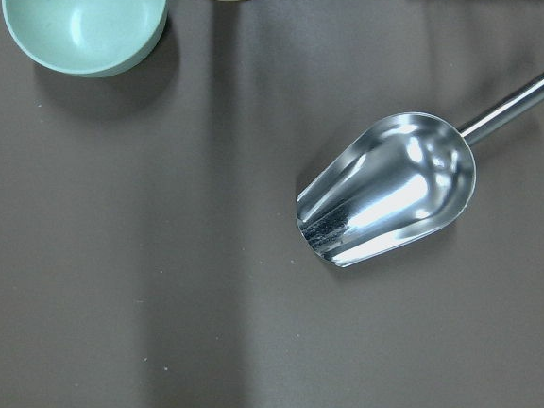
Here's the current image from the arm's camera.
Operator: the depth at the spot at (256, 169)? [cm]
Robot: 38.5
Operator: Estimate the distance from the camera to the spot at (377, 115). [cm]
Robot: 38.4
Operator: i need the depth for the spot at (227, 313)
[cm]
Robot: 37.8
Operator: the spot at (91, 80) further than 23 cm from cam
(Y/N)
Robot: Y
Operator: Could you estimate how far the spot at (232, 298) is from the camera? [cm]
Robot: 37.8
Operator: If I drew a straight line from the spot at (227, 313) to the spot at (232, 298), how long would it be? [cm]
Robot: 1.3
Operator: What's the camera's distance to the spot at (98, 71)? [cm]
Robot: 34.1
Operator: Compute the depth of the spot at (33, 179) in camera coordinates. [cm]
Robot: 39.2
